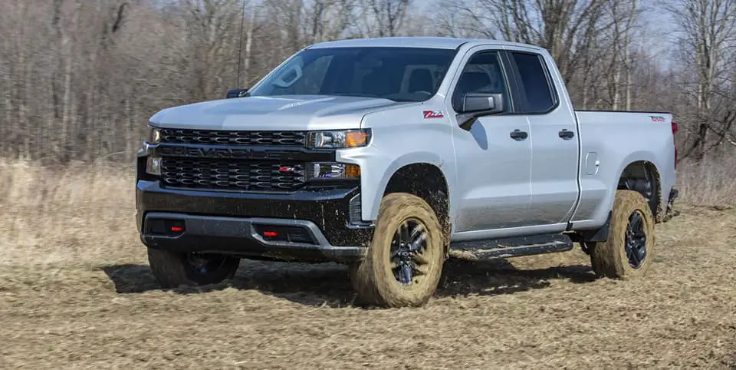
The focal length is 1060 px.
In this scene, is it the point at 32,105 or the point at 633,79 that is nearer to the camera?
the point at 32,105

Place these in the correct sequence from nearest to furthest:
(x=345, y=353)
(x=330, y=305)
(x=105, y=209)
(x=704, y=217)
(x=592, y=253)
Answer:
(x=345, y=353) → (x=330, y=305) → (x=592, y=253) → (x=105, y=209) → (x=704, y=217)

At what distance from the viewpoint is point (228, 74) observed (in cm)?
1998

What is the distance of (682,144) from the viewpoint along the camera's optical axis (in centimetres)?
3162

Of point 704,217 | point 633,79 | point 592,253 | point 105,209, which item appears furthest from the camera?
point 633,79

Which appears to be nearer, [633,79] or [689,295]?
[689,295]

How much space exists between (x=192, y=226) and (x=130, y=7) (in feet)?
63.6

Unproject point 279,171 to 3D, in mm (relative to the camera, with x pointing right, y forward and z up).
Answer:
(-551, 6621, 84)

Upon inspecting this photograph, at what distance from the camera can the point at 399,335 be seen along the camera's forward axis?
611cm

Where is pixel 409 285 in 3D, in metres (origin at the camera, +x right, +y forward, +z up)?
(0.27, 7.05, -0.67)

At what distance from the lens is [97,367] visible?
199 inches

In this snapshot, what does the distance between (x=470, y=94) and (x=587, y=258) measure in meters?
4.38

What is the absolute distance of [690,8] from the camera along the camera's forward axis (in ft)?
126

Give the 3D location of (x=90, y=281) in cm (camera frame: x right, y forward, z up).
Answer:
(-209, 799, -72)

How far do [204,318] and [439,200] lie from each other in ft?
6.26

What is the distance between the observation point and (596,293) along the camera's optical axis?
827 cm

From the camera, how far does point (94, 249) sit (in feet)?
32.6

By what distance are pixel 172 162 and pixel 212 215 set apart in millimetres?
520

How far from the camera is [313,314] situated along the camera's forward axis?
265 inches

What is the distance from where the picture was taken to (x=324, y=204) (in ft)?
21.4

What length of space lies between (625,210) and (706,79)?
26.7 m

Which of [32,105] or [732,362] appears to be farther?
[32,105]

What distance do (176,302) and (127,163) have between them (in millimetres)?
9664
